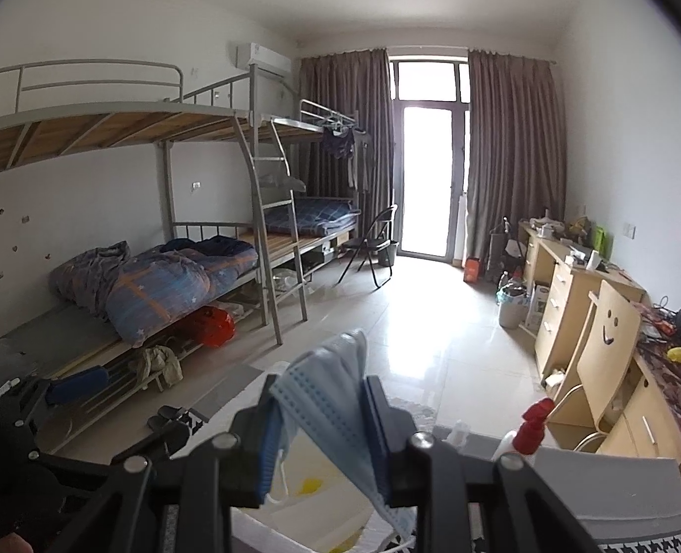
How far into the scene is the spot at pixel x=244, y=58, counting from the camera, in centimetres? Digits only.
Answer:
254
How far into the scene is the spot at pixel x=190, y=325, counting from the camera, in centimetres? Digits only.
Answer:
173
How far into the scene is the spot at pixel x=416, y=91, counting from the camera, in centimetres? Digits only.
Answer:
321
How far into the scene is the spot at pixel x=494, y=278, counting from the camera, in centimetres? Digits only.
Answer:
294
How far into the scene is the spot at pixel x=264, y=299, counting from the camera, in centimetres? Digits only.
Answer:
214
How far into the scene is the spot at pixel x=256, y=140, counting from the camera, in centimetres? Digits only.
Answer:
179
